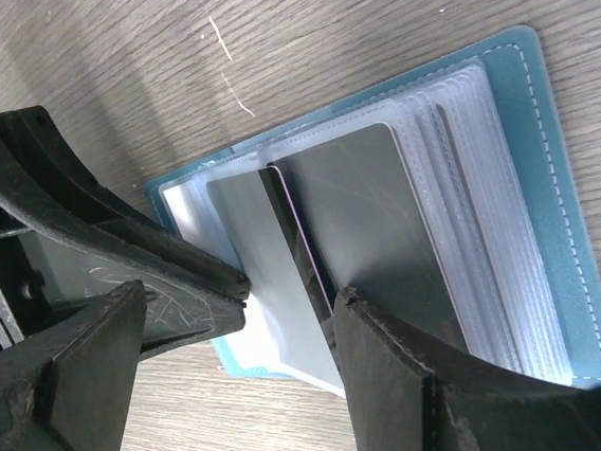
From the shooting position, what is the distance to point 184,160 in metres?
0.193

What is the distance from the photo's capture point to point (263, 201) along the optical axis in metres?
0.159

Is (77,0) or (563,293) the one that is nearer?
(563,293)

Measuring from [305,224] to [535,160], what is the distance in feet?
0.226

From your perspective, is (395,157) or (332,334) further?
(332,334)

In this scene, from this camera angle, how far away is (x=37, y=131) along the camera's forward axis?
17.4 centimetres

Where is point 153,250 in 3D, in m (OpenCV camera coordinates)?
(-0.059, 0.010, 0.177)

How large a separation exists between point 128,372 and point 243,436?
14.3cm

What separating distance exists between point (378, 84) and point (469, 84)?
28mm

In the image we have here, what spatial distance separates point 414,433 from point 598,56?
101mm

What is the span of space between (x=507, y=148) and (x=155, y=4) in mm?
135

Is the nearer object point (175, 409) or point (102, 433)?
point (102, 433)

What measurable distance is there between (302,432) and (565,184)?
0.520 ft

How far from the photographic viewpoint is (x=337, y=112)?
15.4cm

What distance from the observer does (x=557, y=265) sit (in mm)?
139

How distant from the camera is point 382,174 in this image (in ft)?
0.436

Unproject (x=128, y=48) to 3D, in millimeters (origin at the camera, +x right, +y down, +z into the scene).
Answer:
(-72, -74, 186)

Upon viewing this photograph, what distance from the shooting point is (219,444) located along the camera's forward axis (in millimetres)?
258

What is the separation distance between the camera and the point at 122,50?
0.187 metres

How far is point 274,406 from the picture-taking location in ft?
0.732

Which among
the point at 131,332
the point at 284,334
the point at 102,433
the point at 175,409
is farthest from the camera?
the point at 175,409

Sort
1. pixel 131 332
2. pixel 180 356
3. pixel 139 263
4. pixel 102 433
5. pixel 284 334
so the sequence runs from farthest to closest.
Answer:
pixel 180 356 → pixel 284 334 → pixel 139 263 → pixel 131 332 → pixel 102 433

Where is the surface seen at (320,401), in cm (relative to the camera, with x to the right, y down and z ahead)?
(0.8, 8.0, 20.7)
